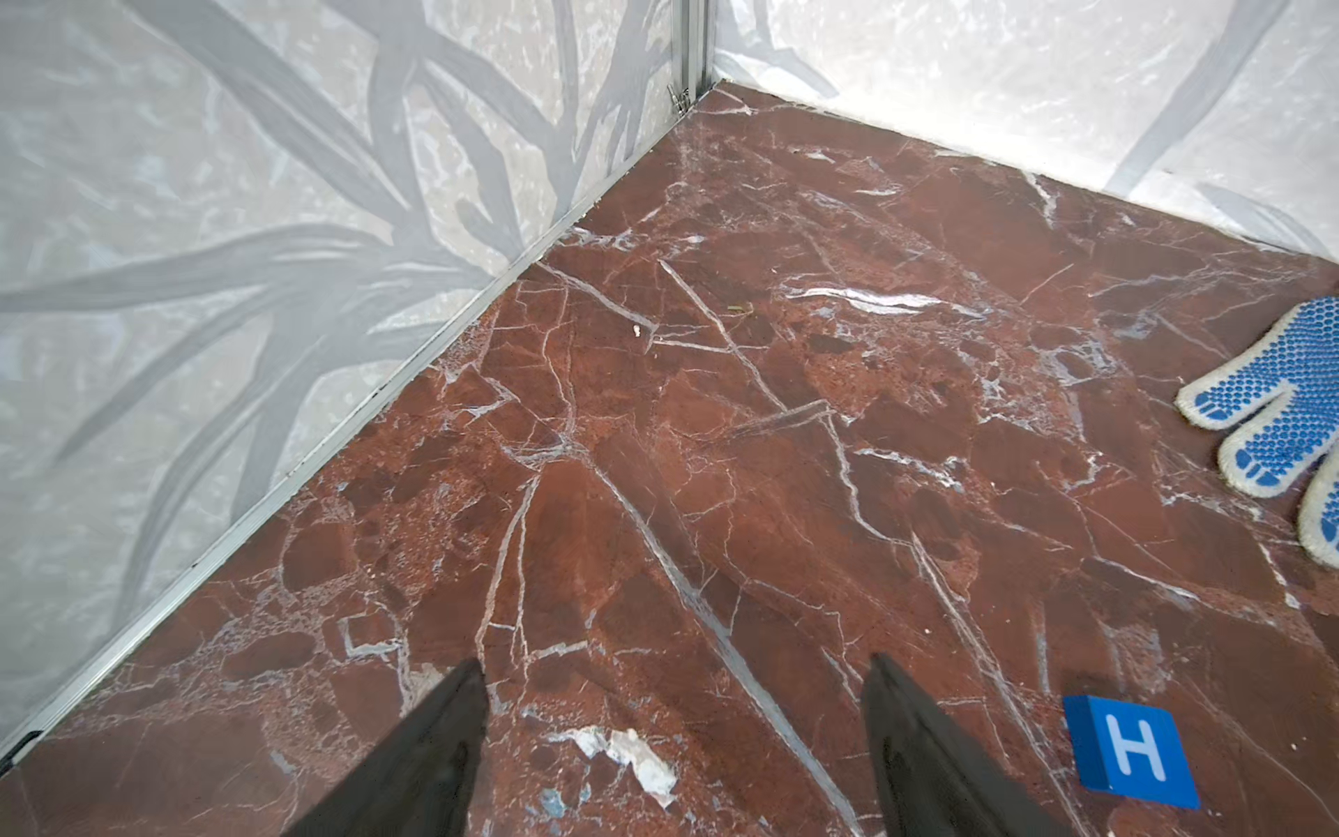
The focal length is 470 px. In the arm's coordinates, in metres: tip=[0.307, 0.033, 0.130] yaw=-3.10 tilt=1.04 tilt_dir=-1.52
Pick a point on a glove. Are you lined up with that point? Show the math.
Glove: pixel (1220, 402)
Spot straight below the gripper: (665, 716)
Gap right in the image ~ 0.311 m
Gap up in the image ~ 0.136 m
Image right, in the arm's axes = (cos(yaw), sin(yaw)) = (cos(-3.10), sin(-3.10)) = (-0.999, -0.042)
Image up, in the arm's axes = (-sin(yaw), cos(yaw)) = (0.042, -0.999)
Move = gap right * image right + gap up * image up = 0.311 * (-0.999, -0.042) + 0.136 * (0.042, -0.999) = (-0.305, -0.149) m
Target = tip + move = (0.307, 0.033) + (-0.305, -0.149) = (0.002, -0.116) m
Distance to move = sqrt((-0.305)**2 + (-0.149)**2) = 0.339 m
Lined up (within 0.02 m)? 0.339 >= 0.02, so no
